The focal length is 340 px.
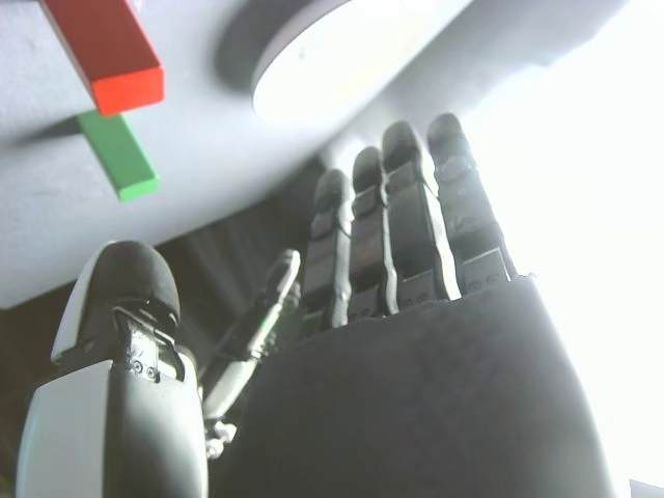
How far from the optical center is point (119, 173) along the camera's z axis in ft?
0.77
